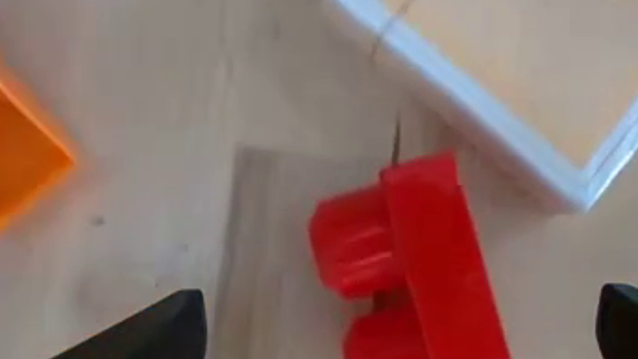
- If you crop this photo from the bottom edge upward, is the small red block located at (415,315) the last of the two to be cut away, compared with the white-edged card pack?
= no
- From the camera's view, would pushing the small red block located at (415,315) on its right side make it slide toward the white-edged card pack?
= no
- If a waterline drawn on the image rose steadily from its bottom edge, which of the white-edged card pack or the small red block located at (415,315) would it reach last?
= the white-edged card pack
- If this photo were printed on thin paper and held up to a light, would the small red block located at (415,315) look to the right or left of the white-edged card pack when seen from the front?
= left
